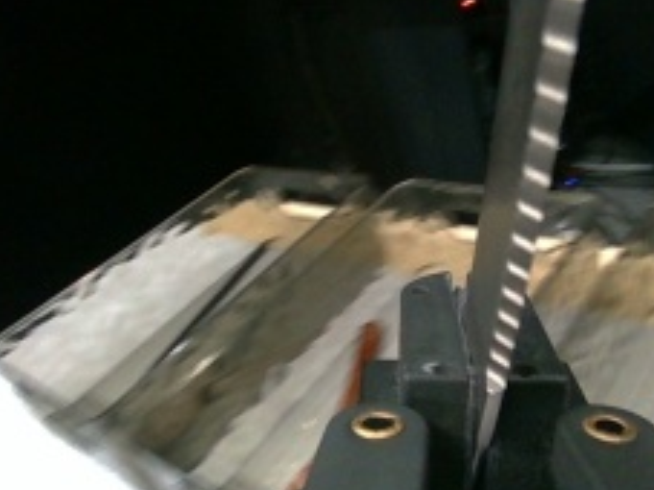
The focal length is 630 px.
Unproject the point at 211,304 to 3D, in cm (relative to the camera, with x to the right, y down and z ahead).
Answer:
(-9.7, 5.1, 54.8)

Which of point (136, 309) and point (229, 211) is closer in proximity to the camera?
point (136, 309)

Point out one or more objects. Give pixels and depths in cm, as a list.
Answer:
- slim serrated metal knife (534, 116): 6.2 cm

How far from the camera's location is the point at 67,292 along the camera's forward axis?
489 millimetres

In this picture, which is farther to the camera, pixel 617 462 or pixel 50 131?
pixel 50 131

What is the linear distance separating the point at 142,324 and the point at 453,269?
0.259 m

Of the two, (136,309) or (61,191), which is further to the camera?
(61,191)

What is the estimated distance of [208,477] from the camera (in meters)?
0.384

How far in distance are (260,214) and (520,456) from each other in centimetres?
53.9

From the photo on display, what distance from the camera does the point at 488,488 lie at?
0.074m

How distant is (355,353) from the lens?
1.420ft

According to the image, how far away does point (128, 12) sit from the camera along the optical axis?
2.553ft

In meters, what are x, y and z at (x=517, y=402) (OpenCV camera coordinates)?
(0.023, 0.019, 0.072)

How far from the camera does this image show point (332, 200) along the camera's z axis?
1.711 ft

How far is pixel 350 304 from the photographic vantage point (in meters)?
0.479

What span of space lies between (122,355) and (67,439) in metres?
0.092

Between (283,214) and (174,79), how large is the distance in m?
0.340

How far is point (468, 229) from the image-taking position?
1.485 feet
